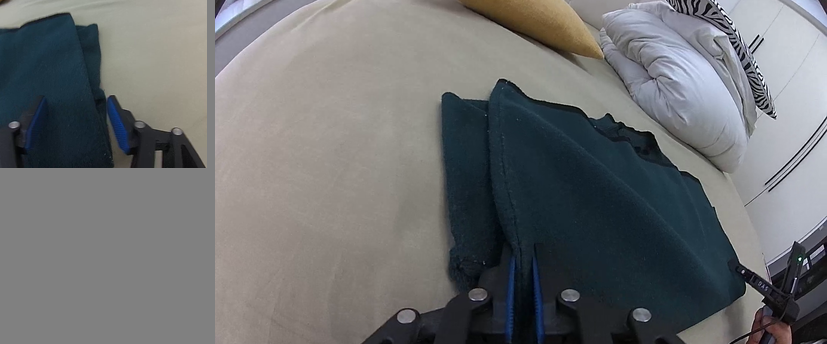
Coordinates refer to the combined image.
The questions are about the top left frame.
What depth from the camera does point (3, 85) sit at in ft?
0.458

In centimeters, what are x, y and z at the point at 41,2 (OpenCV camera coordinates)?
(-15.5, -21.1, 27.5)

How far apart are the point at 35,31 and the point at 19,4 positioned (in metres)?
0.224

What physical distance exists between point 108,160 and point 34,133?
2.66 inches

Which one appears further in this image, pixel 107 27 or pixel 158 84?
pixel 107 27

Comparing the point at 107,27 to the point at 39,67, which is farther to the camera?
the point at 107,27

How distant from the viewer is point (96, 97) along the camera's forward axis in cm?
13.9

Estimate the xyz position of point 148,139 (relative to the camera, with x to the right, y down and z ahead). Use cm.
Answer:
(2.7, 3.2, 7.0)

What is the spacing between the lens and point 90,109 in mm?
127

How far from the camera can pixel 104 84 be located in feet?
0.498

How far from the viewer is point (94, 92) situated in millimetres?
142

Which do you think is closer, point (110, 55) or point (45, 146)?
point (45, 146)

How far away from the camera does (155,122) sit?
0.423ft

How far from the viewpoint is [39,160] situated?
10.0 cm

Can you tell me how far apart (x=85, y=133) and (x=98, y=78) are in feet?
0.211

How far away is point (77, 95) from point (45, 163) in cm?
7.5

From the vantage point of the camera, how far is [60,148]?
107 millimetres

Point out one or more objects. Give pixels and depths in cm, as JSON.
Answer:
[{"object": "garment", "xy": [10, 81], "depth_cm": 14.3}]
